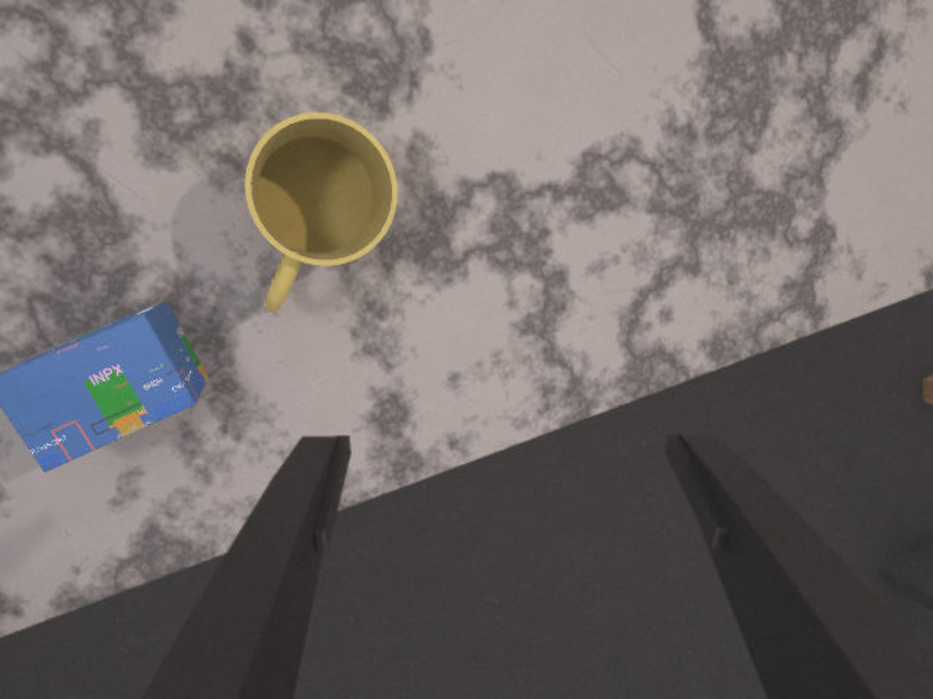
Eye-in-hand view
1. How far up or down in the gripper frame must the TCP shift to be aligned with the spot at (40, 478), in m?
Go 0.193 meters down.
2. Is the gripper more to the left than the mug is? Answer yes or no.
No
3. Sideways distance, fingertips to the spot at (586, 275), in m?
About 0.090 meters right, I think.
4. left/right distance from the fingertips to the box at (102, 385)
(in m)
About 0.203 meters left.
